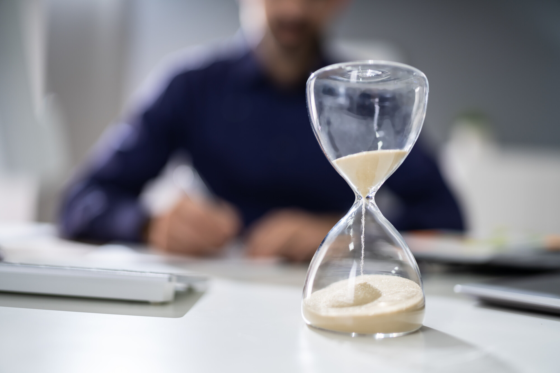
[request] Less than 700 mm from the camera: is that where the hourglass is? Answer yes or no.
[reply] Yes
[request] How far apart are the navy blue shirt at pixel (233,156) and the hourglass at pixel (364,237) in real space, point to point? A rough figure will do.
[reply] 544 mm
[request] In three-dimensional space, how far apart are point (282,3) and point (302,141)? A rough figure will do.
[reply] 201 mm
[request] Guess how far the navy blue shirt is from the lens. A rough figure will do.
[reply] 900 mm
